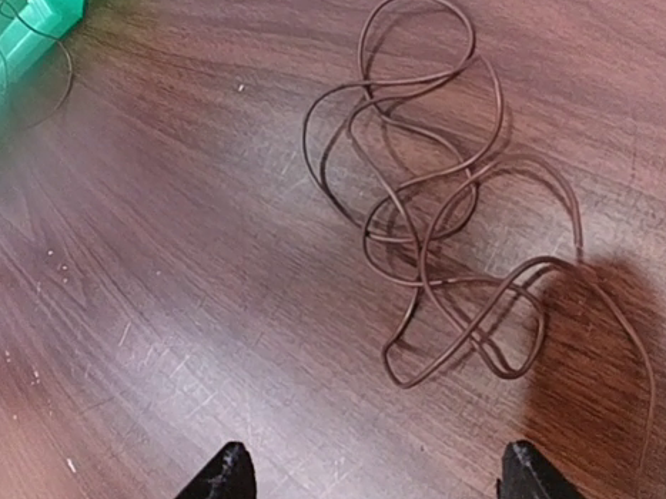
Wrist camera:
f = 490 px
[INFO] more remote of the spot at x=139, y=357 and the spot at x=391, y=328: The spot at x=139, y=357.
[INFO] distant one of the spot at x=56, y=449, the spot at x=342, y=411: The spot at x=56, y=449.
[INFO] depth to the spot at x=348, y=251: 16.4 centimeters.
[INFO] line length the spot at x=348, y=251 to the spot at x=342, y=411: 5.4 centimeters.
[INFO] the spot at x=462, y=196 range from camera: 14.7 centimeters.
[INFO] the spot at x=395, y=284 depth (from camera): 15.4 centimeters.
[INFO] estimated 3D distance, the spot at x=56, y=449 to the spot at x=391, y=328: 22.2 centimeters.
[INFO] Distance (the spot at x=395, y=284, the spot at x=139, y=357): 12.8 centimeters.
